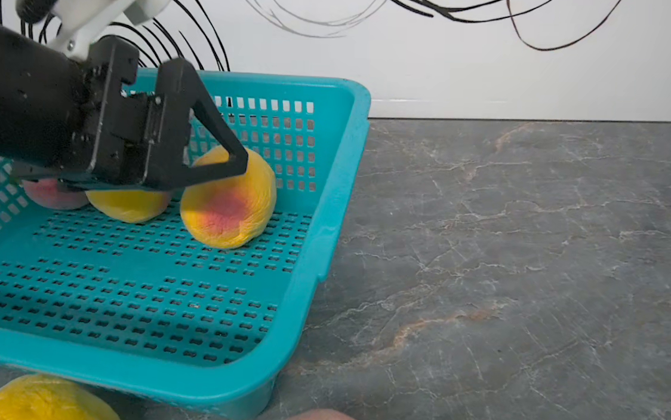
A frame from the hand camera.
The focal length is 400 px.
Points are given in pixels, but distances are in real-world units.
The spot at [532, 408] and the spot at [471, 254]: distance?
122 millimetres.
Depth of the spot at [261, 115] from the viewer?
357 millimetres.
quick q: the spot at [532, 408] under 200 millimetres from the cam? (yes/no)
No.
